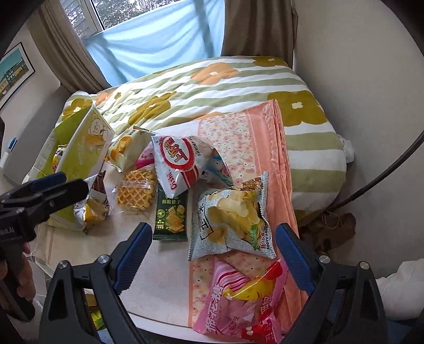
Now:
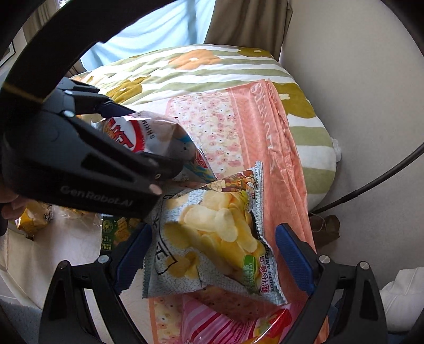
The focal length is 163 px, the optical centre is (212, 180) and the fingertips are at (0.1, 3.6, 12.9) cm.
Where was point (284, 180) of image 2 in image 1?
[278, 181]
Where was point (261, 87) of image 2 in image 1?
[270, 109]
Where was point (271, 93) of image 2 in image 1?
[277, 113]
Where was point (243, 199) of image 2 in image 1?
[253, 194]
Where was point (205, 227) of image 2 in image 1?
[230, 209]
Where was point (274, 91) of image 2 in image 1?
[279, 112]
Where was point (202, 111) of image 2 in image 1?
[225, 131]
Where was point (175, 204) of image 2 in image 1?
[214, 197]
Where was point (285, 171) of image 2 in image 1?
[279, 176]
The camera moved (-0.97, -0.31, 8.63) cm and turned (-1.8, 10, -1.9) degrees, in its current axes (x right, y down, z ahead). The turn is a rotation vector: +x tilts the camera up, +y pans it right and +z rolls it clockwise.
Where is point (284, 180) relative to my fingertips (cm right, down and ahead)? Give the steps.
In image 1: (278, 181)
Lens distortion: small
Corrected for the turn = (278, 181) rotated by (1.8, -10, 1.9) degrees = (247, 178)
Disparity in x = 247 - 284 = -37 px
Pixels from centre = 247 - 212 = 35 px
Depth = (focal length * move right - pixels from centre * move ahead) / disparity = (163 * (-0.97) - 35 * 8.63) / (-37) = (-158.11 - 302.05) / (-37) = -460.16 / (-37) = 12.4 cm
Right of the camera ≈ 5.9 cm
Down from the camera ≈ 0.0 cm
From the fingertips = (right, down, depth) - fingertips = (5.9, 0.0, 12.4) - (0.1, 3.6, 12.9) = (5.8, -3.6, -0.5) cm
Is that point where the fingertips would close? no
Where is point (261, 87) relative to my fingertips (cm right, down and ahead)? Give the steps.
In image 1: (270, 109)
Lens distortion: too large to triangulate
Depth ≈ 23.1 cm
Right of the camera ≈ 8.2 cm
Down from the camera ≈ -15.5 cm
From the fingertips = (right, down, depth) - fingertips = (8.2, -15.5, 23.1) - (0.1, 3.6, 12.9) = (8.1, -19.1, 10.2) cm
Is that point where the fingertips would close? no
